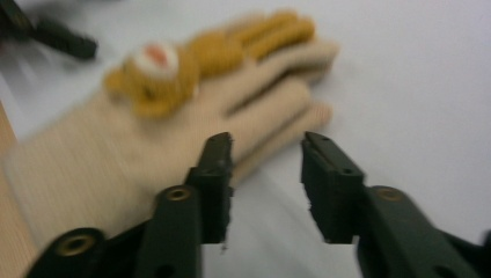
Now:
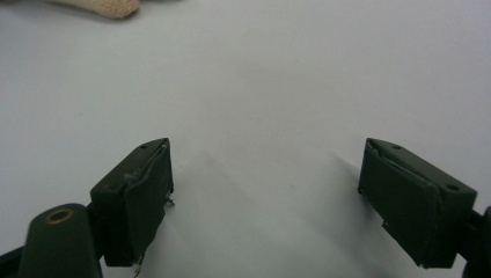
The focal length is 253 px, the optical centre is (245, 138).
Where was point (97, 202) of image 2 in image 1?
on the gripper
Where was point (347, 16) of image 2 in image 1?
[479, 105]
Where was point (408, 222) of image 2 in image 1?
on the gripper
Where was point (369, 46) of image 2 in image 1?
out of view
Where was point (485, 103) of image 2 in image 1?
out of view
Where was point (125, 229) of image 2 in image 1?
on the gripper
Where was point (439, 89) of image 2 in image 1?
out of view
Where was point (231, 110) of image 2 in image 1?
hidden
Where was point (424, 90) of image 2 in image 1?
out of view
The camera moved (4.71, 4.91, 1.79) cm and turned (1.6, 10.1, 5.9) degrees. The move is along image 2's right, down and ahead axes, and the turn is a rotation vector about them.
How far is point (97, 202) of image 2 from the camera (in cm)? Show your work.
Match in image 1: it moves with the camera, so can't triangulate
Estimated depth ≈ 5.8 cm
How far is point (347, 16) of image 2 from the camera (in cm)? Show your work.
Match in image 1: (479, 105)
Lens distortion: small
With the camera's turn undone = (479, 105) rotated by (-1.6, -10.1, -5.9) degrees = (403, 97)
Parallax in y = 97 − 16 = 81 px
Pixels from centre = 97 − 138 = -41 px
Depth = (focal length × move down − pixels from centre × move ahead) ÷ parallax = (253 × 4.91 − (-41) × 1.79) ÷ 81 = (1242.23 − (-73.39)) ÷ 81 = 1315.62 ÷ 81 = 16.2 cm
